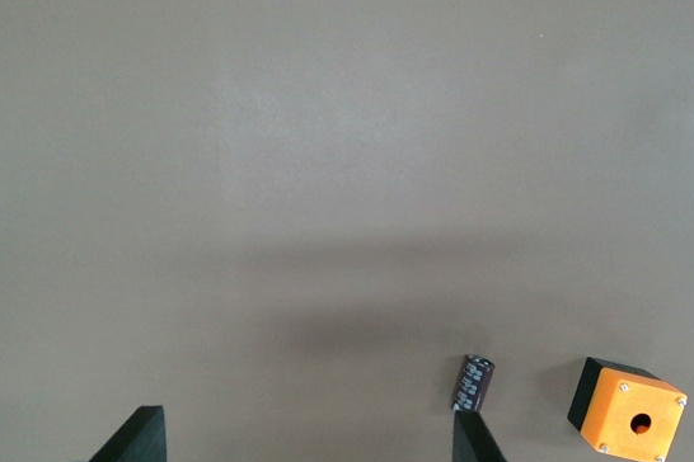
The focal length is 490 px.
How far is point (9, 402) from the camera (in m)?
0.533
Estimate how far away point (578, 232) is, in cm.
51.3
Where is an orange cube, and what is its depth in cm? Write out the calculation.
Position in the image: (628, 413)
Opposite edges: (611, 455), (640, 369)
Span in pixels = √((640 - 611)² + (455 - 369)²) = 91 px
Actual span ≈ 9.3 cm
Distance = focal length · actual span / span in pixels = 490 · 9.3 / 91 = 50.1 cm
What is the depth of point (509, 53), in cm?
48.7
